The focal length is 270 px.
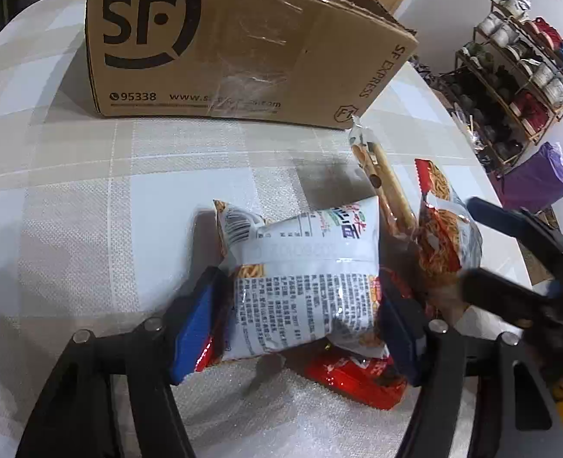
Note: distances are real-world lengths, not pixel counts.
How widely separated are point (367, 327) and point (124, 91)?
0.184 metres

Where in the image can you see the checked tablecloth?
(67, 200)

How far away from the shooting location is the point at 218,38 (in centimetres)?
11.3

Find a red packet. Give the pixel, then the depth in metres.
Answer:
[356,372], 0.108 metres

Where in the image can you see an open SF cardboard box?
[235, 48]

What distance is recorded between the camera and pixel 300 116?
0.608ft

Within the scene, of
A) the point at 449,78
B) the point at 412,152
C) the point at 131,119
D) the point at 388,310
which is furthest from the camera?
the point at 449,78

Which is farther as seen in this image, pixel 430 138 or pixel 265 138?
pixel 430 138

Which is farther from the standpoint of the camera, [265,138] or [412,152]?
[412,152]

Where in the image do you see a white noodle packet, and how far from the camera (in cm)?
(304, 278), 9.9 cm

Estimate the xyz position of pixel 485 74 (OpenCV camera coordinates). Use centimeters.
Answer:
(153.7, -113.8, 128.5)

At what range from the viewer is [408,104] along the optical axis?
305 millimetres

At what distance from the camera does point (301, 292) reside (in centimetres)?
9.7

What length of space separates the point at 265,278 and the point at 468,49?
237.2 cm

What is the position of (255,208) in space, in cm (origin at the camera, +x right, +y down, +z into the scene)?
(-1.5, -1.2, 15.4)

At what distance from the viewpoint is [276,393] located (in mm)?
115

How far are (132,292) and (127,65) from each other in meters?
0.124

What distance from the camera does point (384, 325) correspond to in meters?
0.096

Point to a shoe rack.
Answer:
[520,75]

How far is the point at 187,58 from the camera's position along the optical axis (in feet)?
0.393

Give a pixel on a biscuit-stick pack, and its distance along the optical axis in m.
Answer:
[384, 187], 0.145 m

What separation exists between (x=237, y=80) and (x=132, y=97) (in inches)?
2.75

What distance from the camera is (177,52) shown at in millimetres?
114
